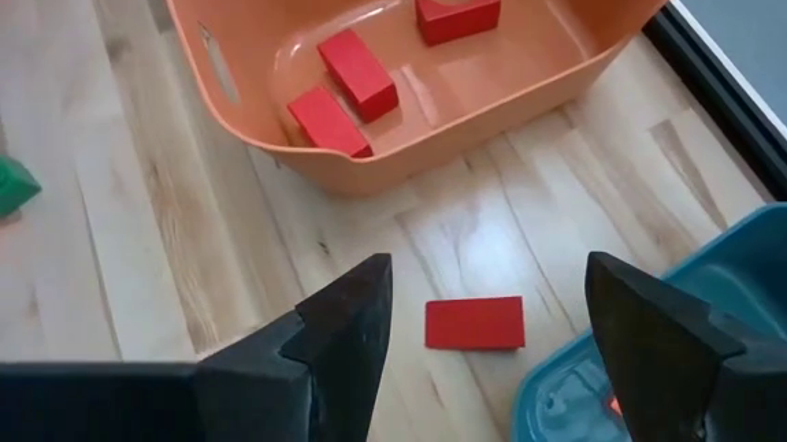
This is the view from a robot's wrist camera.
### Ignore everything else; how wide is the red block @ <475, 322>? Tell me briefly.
Width-wise, the red block @ <475, 322> comes in at 3.2 centimeters.

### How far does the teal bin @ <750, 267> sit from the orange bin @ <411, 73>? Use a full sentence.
A straight line from the orange bin @ <411, 73> to the teal bin @ <750, 267> would be 27.1 centimeters long.

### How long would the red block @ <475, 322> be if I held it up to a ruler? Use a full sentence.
The span of the red block @ <475, 322> along its longest direction is 6.4 centimeters.

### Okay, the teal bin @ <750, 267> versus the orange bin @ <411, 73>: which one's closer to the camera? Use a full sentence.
Comparing how far the teal bin @ <750, 267> and the orange bin @ <411, 73> are from the camera, the nearer is the teal bin.

